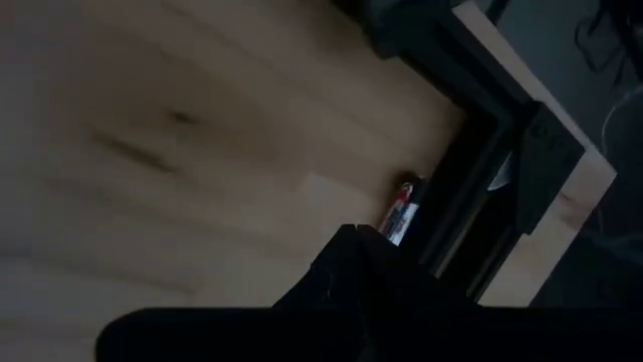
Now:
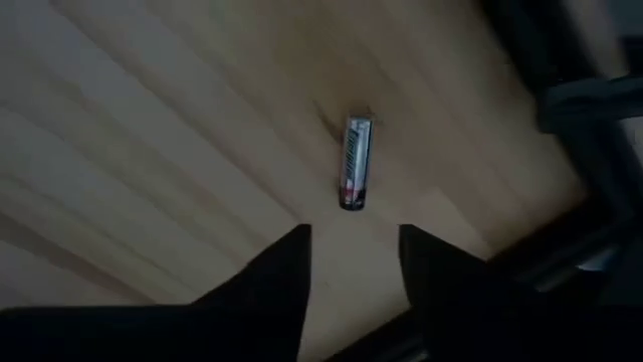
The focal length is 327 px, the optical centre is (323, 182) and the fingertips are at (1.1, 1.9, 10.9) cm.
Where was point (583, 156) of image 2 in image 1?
[441, 71]
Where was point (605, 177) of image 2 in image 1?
[472, 87]
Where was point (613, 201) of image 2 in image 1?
[490, 109]
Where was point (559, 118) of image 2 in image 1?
[393, 31]
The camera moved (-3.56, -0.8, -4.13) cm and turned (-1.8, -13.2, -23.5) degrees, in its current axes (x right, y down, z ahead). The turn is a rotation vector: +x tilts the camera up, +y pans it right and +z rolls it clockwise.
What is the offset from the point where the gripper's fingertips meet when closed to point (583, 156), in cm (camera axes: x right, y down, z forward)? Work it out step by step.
Same point in image 1: (441, 71)
Lens distortion: small
Without the rotation = (441, 71) rotated by (1.8, 13.2, 23.5) degrees = (580, 125)
Parallax in y = 125 - 156 = -31 px
Pixels from centre = 125 - 182 = -57 px
Depth = (focal length * move down - pixels from centre * move ahead) / parallax = (327 * (-0.8) - (-57) * (-4.13)) / (-31) = (-261.6 - 235.41) / (-31) = -497.01 / (-31) = 16.0 cm
Right of the camera ≈ 12.9 cm
Down from the camera ≈ -1.3 cm
Offset = (right, down, depth) - fingertips = (12.9, -1.3, 16.0) - (1.1, 1.9, 10.9) = (11.8, -3.2, 5.1) cm
Between the fingers? no
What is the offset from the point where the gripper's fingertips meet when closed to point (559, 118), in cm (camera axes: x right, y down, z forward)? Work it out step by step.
Same point in image 1: (393, 31)
Lens distortion: small
Without the rotation = (393, 31) rotated by (1.8, 13.2, 23.5) degrees = (543, 64)
Parallax in y = 64 - 118 = -54 px
Pixels from centre = 64 - 182 = -118 px
Depth = (focal length * move down - pixels from centre * move ahead) / parallax = (327 * (-0.8) - (-118) * (-4.13)) / (-54) = (-261.6 - 487.34) / (-54) = -748.94 / (-54) = 13.9 cm
Right of the camera = (x - centre x) * depth / focal length = (559 - 323) * 13.9 / 327 = 10.0 cm
Down from the camera = (y - centre y) * depth / focal length = (118 - 182) * 13.9 / 327 = -2.7 cm
Offset = (right, down, depth) - fingertips = (10.0, -2.7, 13.9) - (1.1, 1.9, 10.9) = (8.9, -4.6, 3.0) cm
Between the fingers? no
